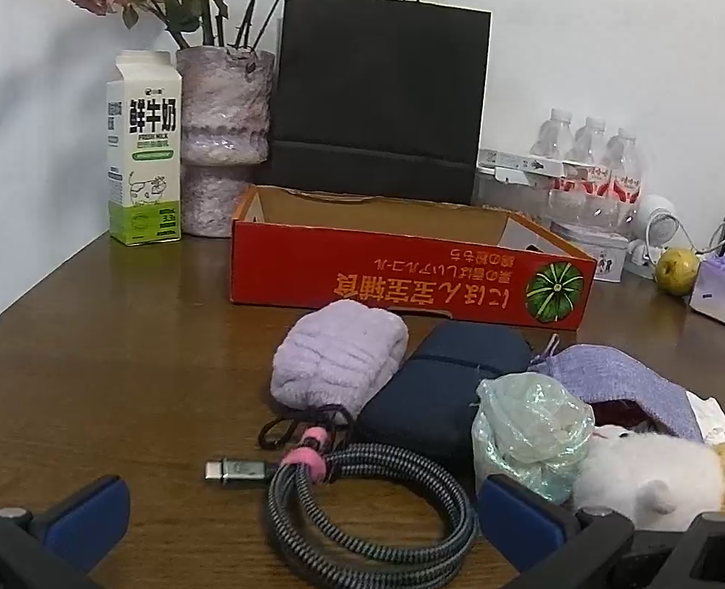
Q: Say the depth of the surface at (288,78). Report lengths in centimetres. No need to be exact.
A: 62 cm
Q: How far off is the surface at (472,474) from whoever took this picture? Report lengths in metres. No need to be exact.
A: 0.26 m
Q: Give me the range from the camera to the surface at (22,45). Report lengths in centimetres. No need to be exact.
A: 65 cm
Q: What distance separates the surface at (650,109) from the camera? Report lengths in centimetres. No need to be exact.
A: 79 cm
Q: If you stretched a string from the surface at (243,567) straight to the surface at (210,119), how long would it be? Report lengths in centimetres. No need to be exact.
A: 54 cm
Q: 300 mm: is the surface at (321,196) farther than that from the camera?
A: Yes
